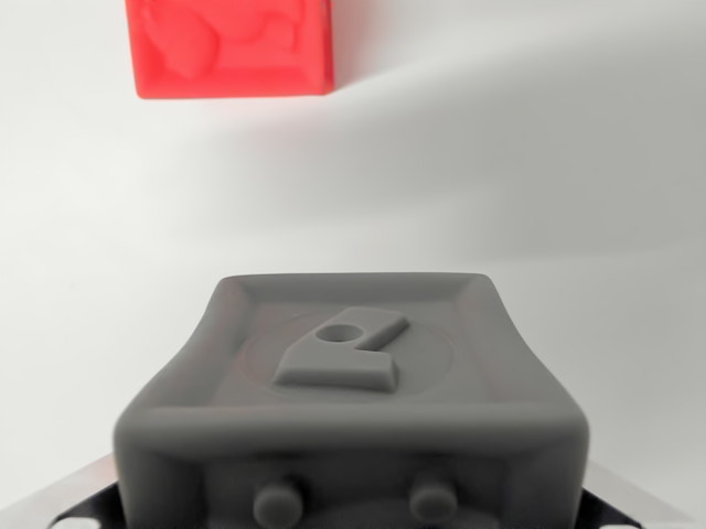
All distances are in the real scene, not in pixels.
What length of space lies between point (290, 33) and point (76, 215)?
0.124 meters

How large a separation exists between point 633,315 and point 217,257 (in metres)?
0.175

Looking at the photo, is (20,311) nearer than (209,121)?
No

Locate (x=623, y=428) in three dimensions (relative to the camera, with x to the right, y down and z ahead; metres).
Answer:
(0.117, 0.073, 0.252)

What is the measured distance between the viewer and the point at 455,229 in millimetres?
226

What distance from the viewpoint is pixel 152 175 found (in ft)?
0.722

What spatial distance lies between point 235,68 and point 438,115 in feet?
0.275

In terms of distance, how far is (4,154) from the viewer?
218mm

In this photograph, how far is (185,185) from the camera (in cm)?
22.1

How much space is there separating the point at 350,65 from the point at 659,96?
0.116 meters

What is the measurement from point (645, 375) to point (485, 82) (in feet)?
0.472

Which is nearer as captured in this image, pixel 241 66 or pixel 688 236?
pixel 241 66

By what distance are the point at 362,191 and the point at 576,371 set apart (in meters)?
0.122

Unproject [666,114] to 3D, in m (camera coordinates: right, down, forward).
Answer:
(0.115, -0.058, 0.213)

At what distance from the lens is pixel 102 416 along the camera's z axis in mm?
251

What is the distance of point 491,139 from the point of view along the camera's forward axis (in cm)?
21.6

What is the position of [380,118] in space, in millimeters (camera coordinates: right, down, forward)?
(7, -57, 213)

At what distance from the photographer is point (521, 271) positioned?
0.231m

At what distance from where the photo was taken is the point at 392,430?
69mm

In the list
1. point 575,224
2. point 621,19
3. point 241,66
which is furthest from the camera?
point 575,224

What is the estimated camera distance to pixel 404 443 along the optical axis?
69 millimetres

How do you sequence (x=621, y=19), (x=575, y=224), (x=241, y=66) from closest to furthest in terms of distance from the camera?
(x=241, y=66) < (x=621, y=19) < (x=575, y=224)

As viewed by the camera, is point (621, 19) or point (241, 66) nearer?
point (241, 66)
